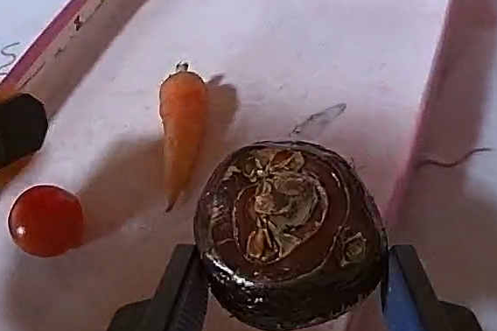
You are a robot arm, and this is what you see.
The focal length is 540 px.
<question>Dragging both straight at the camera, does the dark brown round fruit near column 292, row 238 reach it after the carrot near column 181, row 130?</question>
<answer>No</answer>
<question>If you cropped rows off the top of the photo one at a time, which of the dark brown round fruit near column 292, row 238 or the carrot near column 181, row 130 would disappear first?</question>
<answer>The carrot</answer>
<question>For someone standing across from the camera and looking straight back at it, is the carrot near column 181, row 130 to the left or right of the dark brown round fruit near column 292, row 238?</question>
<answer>Right</answer>
